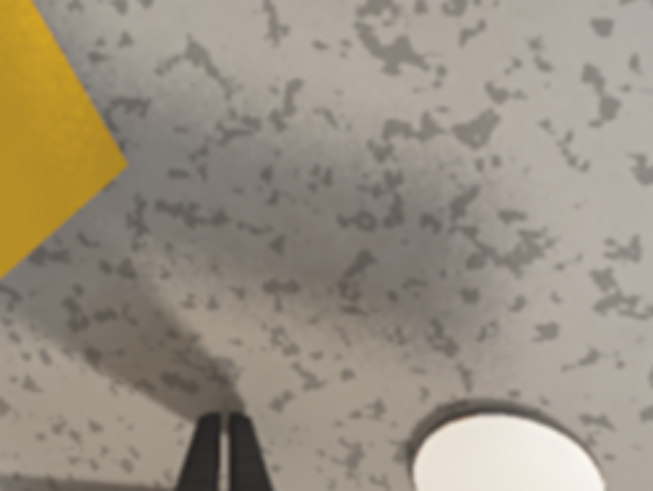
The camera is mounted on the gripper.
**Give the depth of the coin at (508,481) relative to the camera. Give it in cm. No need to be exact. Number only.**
11

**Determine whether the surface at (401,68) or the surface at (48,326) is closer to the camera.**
surface at (401,68)

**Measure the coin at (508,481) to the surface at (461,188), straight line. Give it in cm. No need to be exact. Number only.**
4

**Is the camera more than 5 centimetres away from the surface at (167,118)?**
yes

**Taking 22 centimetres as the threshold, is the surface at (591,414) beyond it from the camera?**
no

